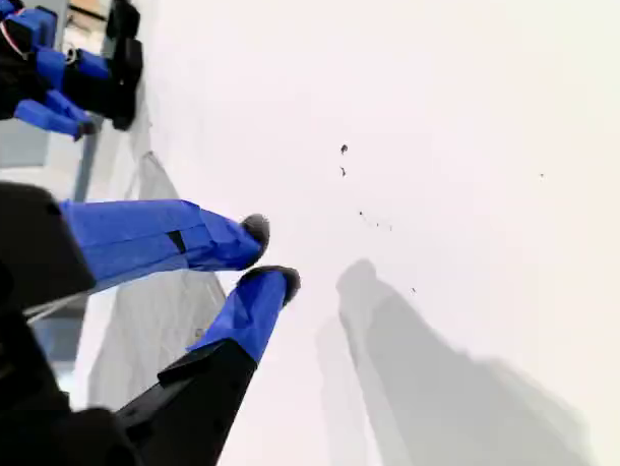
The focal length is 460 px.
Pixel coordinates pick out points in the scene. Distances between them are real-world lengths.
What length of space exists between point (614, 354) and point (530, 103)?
0.190 ft

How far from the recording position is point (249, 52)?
0.840 feet

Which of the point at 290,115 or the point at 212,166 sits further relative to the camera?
the point at 212,166

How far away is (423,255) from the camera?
0.428 feet

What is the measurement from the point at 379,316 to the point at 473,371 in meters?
0.036

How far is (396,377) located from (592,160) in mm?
76

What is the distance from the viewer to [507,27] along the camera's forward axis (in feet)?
0.378

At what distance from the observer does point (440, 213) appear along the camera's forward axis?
12.7cm

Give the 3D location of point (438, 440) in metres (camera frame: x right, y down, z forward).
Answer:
(0.033, 0.053, 0.118)

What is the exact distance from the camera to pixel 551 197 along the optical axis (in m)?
0.101

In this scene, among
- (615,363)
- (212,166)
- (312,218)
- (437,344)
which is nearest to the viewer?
(615,363)

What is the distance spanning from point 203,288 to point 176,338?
52 millimetres

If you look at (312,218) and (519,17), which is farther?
(312,218)

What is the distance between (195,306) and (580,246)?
0.734 feet

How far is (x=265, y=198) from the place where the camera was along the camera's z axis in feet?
0.711

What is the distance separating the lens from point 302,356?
0.174 metres

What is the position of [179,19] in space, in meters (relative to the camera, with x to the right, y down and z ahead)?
(-0.113, -0.184, 0.399)

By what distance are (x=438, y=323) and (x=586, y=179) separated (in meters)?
0.051

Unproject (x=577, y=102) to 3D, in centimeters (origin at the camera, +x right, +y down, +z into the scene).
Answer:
(5.8, -2.8, 9.8)

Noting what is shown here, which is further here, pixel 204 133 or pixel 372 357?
pixel 204 133

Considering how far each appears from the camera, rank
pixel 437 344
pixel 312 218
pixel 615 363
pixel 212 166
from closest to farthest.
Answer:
pixel 615 363, pixel 437 344, pixel 312 218, pixel 212 166

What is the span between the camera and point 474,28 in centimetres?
12.4

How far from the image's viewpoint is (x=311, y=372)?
0.168 m
